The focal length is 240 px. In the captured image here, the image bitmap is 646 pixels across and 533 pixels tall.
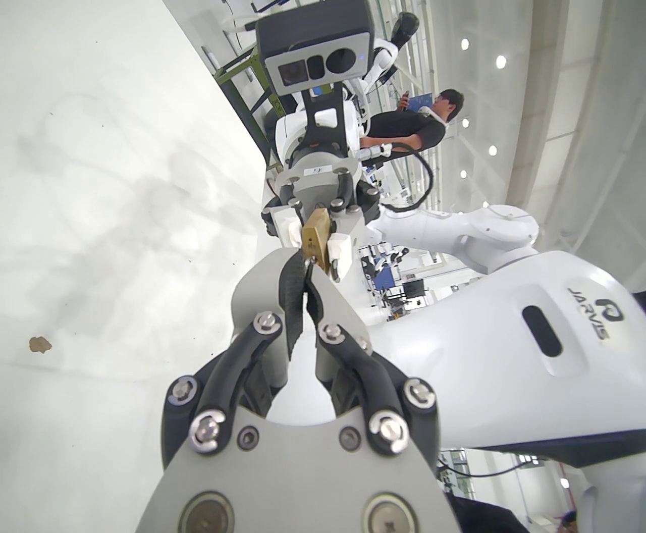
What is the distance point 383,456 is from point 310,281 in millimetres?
73

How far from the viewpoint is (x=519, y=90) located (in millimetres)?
3369

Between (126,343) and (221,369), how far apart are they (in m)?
0.208

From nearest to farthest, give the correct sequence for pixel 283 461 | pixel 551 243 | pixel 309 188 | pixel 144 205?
pixel 283 461
pixel 309 188
pixel 144 205
pixel 551 243

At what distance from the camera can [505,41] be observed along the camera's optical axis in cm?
319.1

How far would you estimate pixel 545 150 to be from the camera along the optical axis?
3.468 metres

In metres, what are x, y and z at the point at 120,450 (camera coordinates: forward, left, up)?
(0.187, 0.155, -0.151)

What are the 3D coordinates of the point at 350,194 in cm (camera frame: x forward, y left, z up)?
(16.3, -3.0, 5.1)

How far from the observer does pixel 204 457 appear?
0.054m

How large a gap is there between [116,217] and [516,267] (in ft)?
1.775

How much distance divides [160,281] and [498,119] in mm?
5852

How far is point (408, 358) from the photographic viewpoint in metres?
0.379

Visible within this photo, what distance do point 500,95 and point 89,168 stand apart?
5.657m

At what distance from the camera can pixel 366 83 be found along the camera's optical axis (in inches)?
77.91

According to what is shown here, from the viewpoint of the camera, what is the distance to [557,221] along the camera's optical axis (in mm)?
3958

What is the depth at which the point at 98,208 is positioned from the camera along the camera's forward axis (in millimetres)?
225

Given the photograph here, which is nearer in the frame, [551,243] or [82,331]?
[82,331]

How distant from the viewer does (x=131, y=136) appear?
27.9cm

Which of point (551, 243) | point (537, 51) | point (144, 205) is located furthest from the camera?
point (551, 243)

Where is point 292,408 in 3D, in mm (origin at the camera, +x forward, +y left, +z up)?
(403, 22, -235)

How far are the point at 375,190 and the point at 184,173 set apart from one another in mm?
302

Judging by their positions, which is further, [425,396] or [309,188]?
[309,188]

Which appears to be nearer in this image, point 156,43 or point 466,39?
point 156,43
